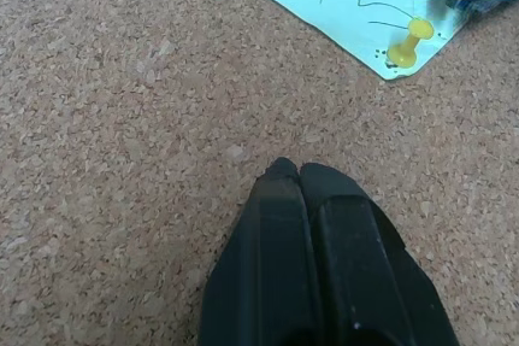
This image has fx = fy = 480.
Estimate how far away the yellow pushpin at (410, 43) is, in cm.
12.4
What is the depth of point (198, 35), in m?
0.127
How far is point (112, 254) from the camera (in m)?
0.095
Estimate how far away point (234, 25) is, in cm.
13.0
